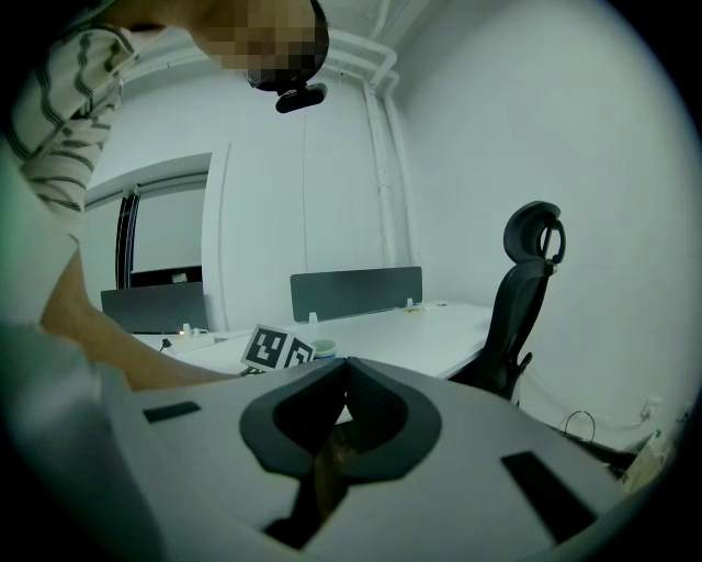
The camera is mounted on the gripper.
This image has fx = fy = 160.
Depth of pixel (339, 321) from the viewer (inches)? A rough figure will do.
around 32 in
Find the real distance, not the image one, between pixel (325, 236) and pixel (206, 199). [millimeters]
around 695 mm
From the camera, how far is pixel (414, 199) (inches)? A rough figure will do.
around 43 in
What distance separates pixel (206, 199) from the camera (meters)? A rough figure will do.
around 0.67 m
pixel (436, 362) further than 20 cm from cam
yep
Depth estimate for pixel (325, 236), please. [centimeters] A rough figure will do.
around 93 cm
